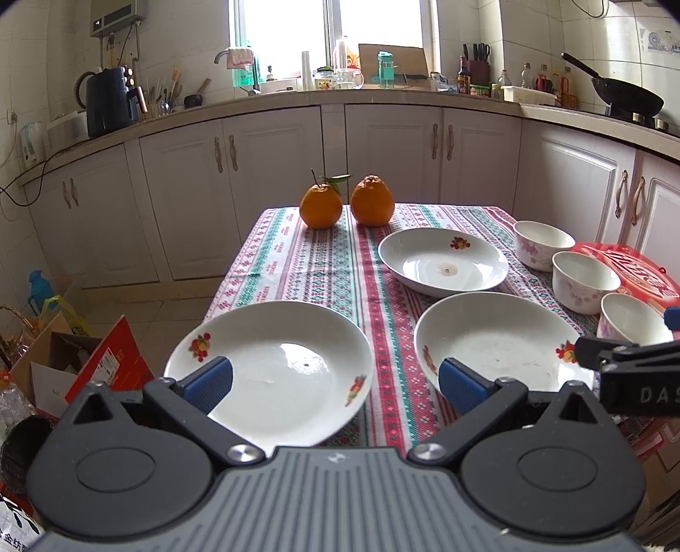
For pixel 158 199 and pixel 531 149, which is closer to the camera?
pixel 531 149

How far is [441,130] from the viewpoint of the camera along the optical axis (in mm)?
1077

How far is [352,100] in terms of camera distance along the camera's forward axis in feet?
3.240

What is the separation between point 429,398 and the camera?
253 millimetres

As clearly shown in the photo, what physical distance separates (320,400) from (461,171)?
119.4 centimetres

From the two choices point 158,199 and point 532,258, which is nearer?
point 532,258

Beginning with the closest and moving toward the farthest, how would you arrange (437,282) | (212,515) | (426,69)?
(212,515), (437,282), (426,69)

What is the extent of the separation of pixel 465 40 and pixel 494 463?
6.310ft

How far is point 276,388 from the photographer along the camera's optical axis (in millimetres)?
266

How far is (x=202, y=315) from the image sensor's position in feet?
4.282

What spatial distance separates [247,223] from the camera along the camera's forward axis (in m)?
1.243

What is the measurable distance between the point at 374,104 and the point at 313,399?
108.9 centimetres

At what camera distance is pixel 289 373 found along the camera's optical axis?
27.9 centimetres

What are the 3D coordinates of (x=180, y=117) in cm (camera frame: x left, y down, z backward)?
(58.7, -63.0, -96.4)

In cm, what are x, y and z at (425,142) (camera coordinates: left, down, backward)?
(-34.1, -55.1, -110.3)

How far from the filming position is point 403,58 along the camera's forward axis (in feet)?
4.171

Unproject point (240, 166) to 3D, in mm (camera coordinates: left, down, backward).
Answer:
(369, -456, -1113)

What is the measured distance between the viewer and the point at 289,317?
31.9cm

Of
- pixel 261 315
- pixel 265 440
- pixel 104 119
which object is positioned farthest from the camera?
pixel 104 119

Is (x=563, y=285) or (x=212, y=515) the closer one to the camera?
(x=212, y=515)

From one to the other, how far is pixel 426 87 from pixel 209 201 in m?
1.176

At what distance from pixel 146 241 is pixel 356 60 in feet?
4.365

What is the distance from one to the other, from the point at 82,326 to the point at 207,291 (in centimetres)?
61.5
